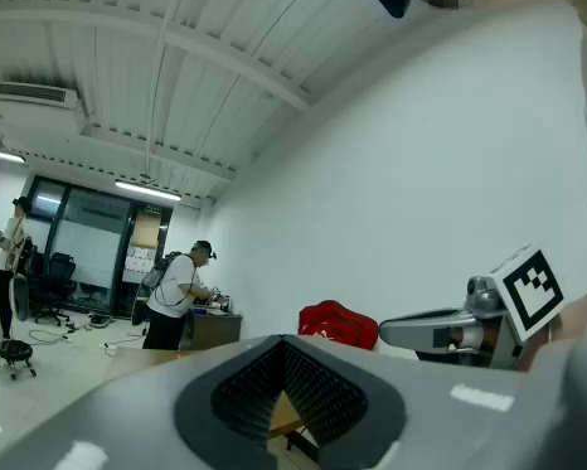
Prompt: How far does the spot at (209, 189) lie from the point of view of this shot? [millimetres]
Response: That's 3603 mm.

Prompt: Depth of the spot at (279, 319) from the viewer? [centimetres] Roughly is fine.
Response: It's about 133 cm away.

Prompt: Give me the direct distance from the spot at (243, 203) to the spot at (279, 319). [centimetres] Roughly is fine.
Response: 157 cm or so.

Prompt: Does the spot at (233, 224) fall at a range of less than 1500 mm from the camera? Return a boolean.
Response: false

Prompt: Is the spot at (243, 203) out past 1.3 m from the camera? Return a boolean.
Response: true

